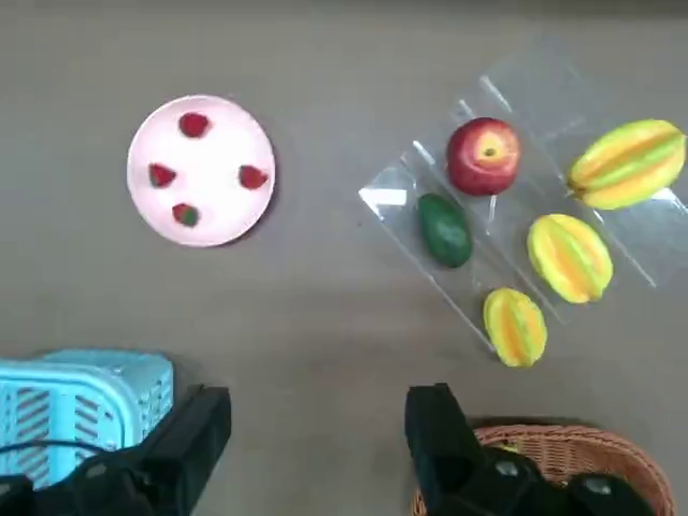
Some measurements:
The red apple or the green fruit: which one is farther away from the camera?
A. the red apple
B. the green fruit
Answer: B.
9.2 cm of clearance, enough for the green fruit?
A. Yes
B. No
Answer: A.
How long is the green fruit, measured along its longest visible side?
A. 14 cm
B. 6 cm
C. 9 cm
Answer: C.
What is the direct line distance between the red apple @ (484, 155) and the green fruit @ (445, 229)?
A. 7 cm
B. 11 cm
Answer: B.
